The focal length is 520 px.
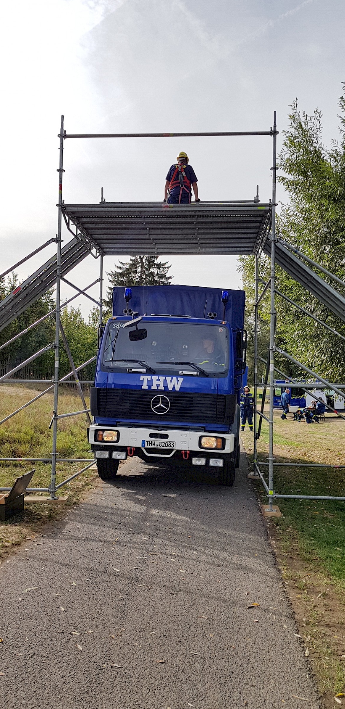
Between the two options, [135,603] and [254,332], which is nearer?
[135,603]

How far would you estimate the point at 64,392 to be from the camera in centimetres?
2752

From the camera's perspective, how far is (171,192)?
831 cm

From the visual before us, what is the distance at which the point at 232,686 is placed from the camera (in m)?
2.72

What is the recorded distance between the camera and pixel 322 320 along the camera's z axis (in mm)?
10833

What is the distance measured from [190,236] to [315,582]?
5.67m

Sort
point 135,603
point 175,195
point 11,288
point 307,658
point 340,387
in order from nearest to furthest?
point 307,658 < point 135,603 < point 340,387 < point 175,195 < point 11,288

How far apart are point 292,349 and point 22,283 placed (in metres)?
7.28

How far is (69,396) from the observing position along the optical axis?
2399cm

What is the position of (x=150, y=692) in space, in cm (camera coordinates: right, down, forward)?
(-12, 174, 265)

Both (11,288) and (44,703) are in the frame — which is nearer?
(44,703)

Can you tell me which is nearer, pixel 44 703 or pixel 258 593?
pixel 44 703

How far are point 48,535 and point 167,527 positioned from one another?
128 cm

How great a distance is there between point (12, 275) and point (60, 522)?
3845cm

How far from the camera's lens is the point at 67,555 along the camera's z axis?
186 inches

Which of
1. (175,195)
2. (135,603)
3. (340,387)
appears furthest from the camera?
(175,195)

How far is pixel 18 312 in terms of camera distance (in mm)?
7849

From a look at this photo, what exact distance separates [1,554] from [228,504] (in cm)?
317

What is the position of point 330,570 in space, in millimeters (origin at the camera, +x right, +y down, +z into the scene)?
(1392, 1908, 4547)

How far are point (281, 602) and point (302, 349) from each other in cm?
822

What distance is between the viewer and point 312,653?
3118mm

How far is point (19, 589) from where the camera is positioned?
3.96m

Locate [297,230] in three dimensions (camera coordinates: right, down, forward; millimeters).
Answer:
(3235, -3213, 13399)
